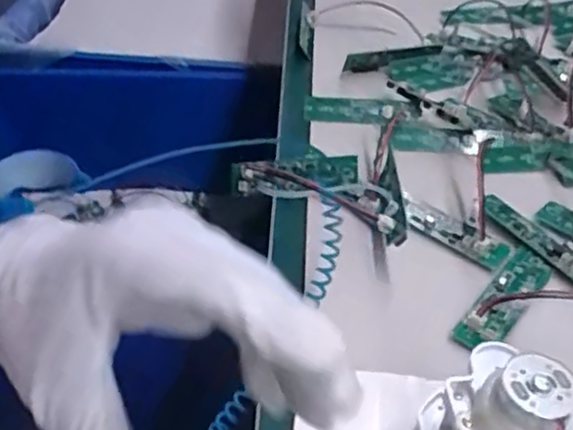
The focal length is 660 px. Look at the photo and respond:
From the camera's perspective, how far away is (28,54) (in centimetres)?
91.5

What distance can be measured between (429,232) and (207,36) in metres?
1.014

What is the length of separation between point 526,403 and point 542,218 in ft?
0.690

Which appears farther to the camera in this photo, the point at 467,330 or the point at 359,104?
the point at 359,104

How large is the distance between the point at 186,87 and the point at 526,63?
1.722 feet

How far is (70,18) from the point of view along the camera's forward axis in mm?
1427

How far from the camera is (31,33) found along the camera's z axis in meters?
1.094

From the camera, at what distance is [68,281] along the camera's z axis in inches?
7.83

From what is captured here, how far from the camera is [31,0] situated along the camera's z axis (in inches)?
42.76

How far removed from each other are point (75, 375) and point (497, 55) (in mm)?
434

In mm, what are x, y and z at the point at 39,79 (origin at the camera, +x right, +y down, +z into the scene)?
(-345, -189, 900)

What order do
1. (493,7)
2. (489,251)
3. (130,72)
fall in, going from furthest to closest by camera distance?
(130,72), (493,7), (489,251)

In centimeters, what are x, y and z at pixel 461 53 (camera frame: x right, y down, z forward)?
(14.0, -13.0, 53.3)

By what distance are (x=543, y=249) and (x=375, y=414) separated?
0.145 meters

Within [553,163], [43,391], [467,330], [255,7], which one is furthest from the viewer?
[255,7]

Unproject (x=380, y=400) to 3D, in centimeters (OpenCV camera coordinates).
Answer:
(4.3, 8.5, 30.1)

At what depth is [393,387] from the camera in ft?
0.996

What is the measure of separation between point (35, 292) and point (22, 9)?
99.6 centimetres

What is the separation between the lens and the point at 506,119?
47.8 cm

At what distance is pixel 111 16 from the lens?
1399 mm

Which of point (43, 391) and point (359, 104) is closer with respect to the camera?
point (43, 391)

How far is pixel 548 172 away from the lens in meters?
0.428
